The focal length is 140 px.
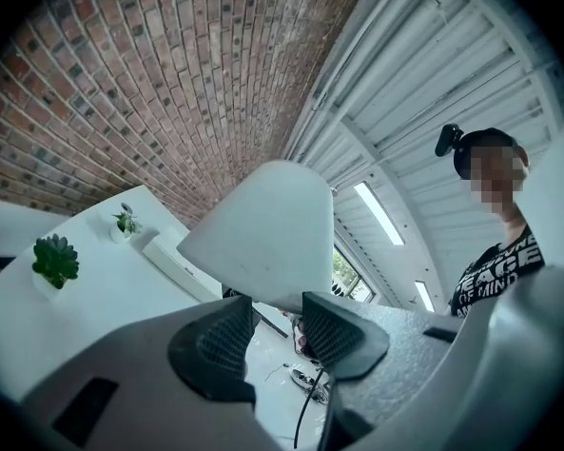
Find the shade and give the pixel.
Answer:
[260,238]

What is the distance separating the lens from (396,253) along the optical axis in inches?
100.99

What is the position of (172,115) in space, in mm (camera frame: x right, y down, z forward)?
(-563, -573, 521)

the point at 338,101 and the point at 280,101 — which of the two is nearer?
the point at 280,101

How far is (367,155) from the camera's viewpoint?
1.547 meters

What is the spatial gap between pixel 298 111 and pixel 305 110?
97 mm

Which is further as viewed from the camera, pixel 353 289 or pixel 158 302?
pixel 353 289

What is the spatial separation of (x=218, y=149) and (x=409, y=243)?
319.0 centimetres

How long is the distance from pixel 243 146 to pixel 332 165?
168.5 centimetres

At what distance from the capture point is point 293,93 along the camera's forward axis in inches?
43.95

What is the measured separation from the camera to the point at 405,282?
283.4 centimetres

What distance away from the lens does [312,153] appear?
6.513ft

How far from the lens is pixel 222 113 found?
780 mm

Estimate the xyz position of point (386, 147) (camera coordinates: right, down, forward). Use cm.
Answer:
(134.2, -98.5, 148.2)

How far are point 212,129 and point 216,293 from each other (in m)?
1.037

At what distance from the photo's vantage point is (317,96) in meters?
1.267

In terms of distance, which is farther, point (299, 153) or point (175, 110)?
point (299, 153)

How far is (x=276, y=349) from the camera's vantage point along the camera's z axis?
201.3 cm
